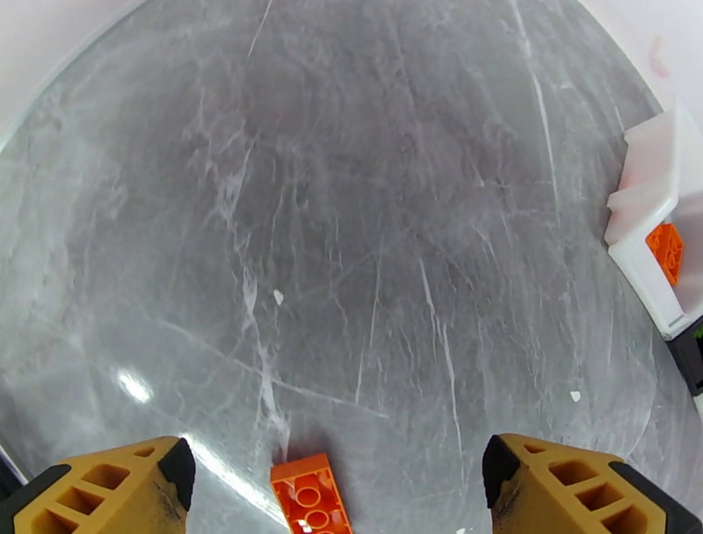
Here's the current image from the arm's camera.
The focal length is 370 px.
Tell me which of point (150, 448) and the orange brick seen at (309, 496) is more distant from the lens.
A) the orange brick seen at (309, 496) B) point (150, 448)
A) the orange brick seen at (309, 496)
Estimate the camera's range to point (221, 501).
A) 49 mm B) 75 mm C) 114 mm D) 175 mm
D) 175 mm
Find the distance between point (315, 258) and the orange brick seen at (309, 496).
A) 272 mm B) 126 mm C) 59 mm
B) 126 mm
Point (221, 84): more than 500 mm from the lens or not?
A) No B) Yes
A) No
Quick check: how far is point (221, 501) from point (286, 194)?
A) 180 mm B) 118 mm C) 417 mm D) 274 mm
A) 180 mm
